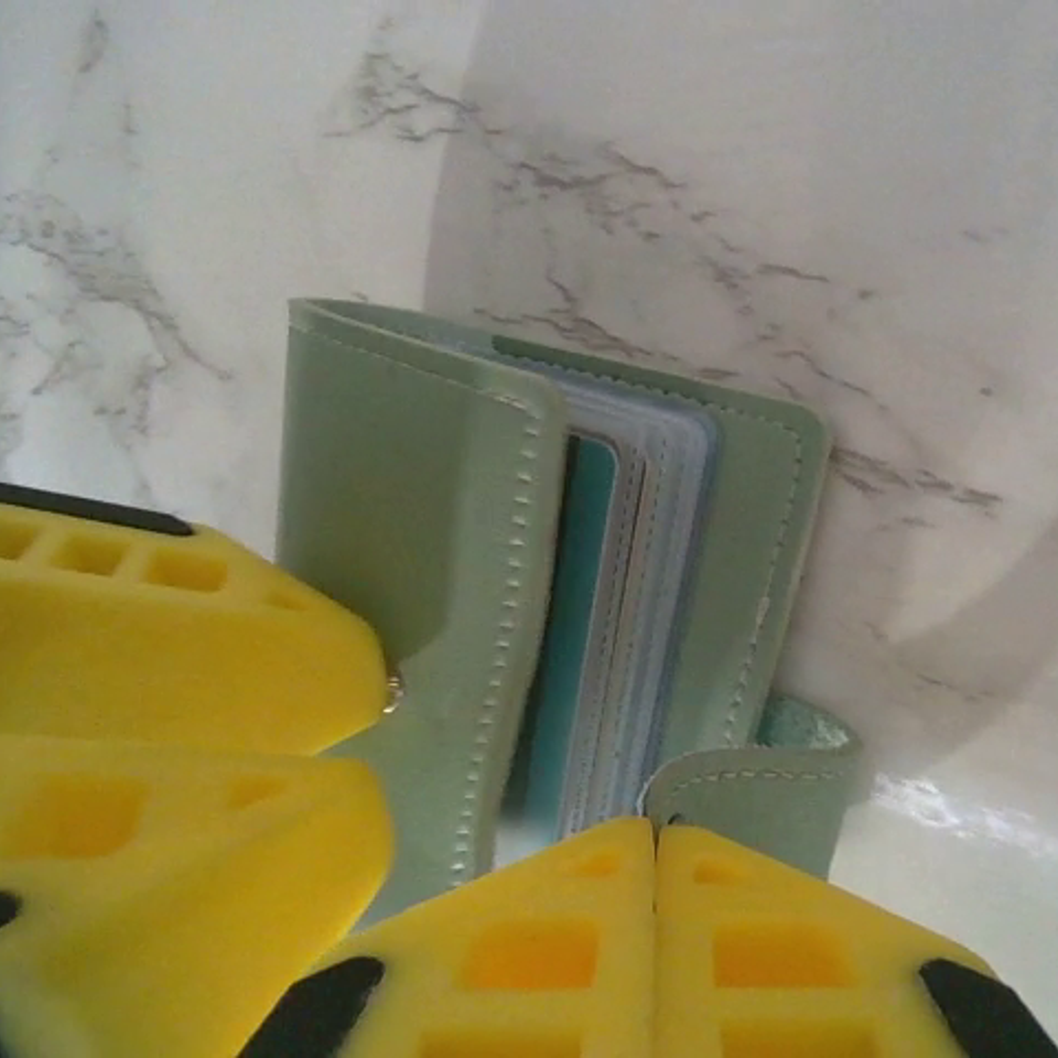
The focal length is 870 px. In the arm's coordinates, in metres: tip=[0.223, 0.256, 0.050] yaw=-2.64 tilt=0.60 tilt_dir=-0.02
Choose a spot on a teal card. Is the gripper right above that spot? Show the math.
Teal card: pixel (587, 578)
Spot straight below the gripper: (718, 815)
Error right in the image ≈ -0.021 m
Error up in the image ≈ 0.026 m
Image right, in the arm's axes = (cos(yaw), sin(yaw)) = (cos(-2.64), sin(-2.64)) = (-0.877, -0.481)
Image up, in the arm's axes = (-sin(yaw), cos(yaw)) = (0.481, -0.877)
Move = error right · image right + error up · image up = -0.021 · (-0.877, -0.481) + 0.026 · (0.481, -0.877) = (0.031, -0.013) m
Target = tip + move = (0.223, 0.256) + (0.031, -0.013) = (0.254, 0.243) m
Distance to move = √(0.031² + (-0.013)²) = 0.034 m
Lined up (within 0.02 m)? 0.034 ≥ 0.02, so no
